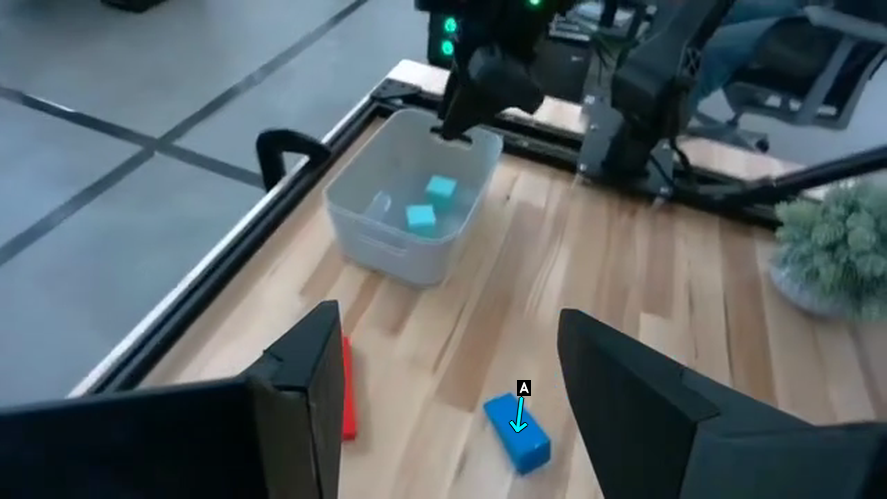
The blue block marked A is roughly 34 millimeters across.
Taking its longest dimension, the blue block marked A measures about 64 millimeters.
